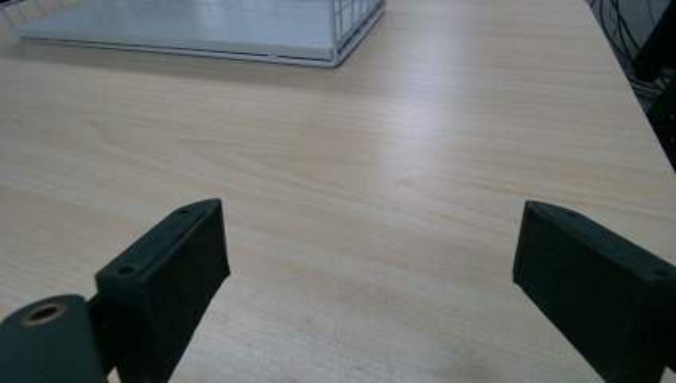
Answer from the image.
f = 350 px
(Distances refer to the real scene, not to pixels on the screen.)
The spot at (436, 326) and the spot at (214, 141) sit about 0.181 m from each other.
The distance from the camera to the spot at (128, 318) is 0.061 m.
The nearer to the camera, of the spot at (214, 141) and the spot at (27, 286), is the spot at (27, 286).
Between the spot at (601, 187) and the spot at (436, 326), the nearer to the camera turns out to be the spot at (436, 326).
